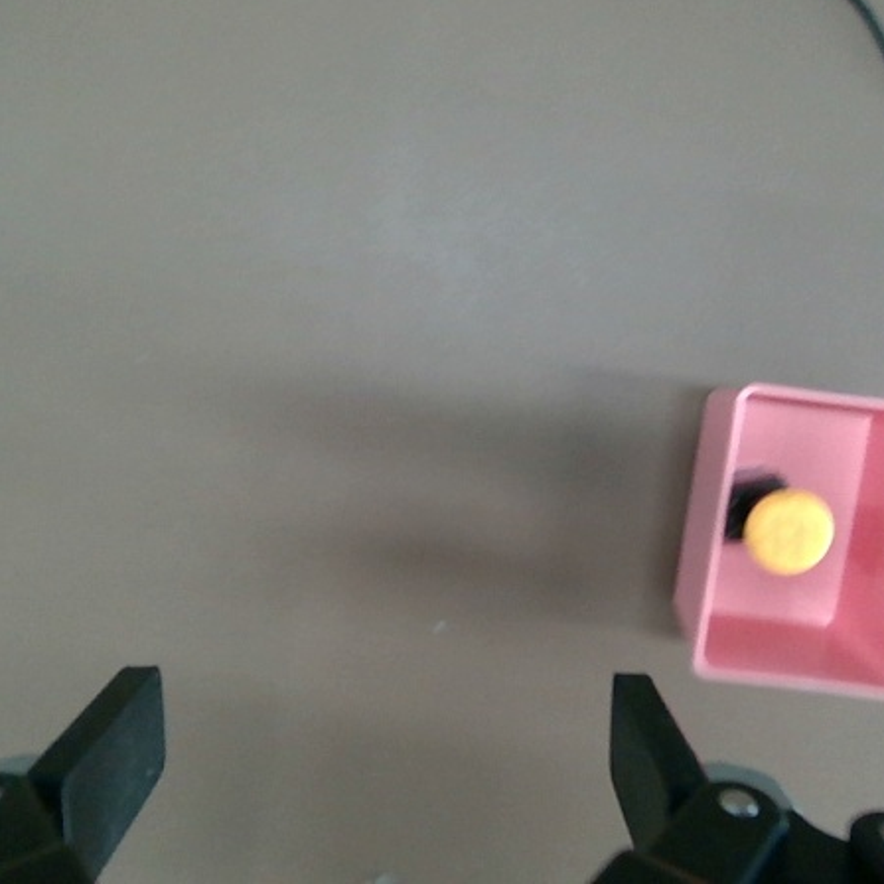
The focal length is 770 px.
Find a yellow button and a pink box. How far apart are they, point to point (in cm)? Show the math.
Yellow button: at (788, 529), depth ~ 35.1 cm
Pink box: at (837, 628), depth ~ 43.3 cm
Offset across the image ~ 9.5 cm
Depth offset = 43.3 - 35.1 = 8.2 cm
Total distance = sqrt(offset across the image**2 + depth offset**2) = sqrt(9.5**2 + 8.2**2) = 12.5 cm
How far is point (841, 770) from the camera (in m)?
0.451
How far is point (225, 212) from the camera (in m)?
0.421
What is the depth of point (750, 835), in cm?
9.8
